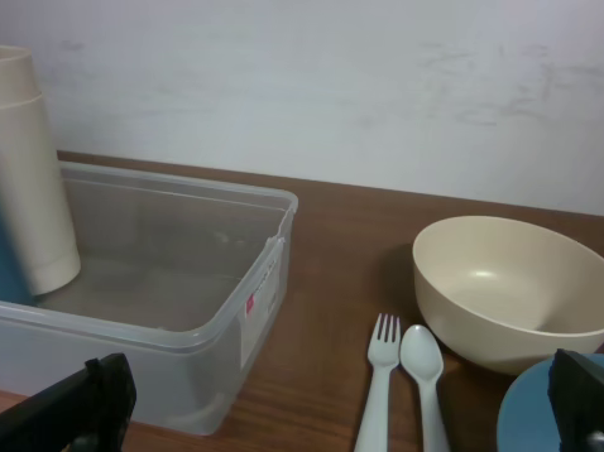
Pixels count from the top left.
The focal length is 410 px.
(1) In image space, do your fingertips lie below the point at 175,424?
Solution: no
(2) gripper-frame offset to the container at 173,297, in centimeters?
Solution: left by 14.8 centimeters, down by 14.8 centimeters and forward by 24.6 centimeters
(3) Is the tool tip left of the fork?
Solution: yes
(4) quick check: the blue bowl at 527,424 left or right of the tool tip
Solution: right
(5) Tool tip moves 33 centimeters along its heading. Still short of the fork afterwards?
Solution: no
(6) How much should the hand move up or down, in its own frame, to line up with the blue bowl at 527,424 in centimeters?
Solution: down by 12.4 centimeters
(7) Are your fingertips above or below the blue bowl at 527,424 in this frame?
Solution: above
